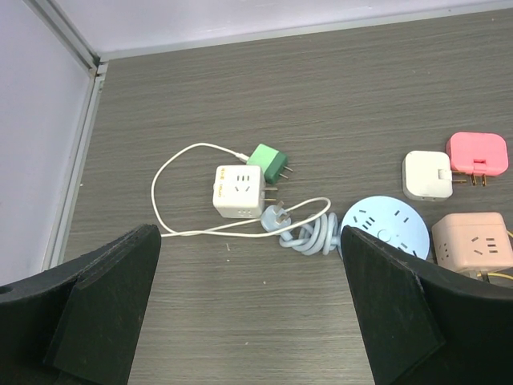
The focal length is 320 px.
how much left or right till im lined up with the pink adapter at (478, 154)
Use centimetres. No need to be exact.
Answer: Right 29 cm.
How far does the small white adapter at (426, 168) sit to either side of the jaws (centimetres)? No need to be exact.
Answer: Right 22 cm.
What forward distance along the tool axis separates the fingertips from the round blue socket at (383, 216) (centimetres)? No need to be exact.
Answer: Approx. 13 cm.
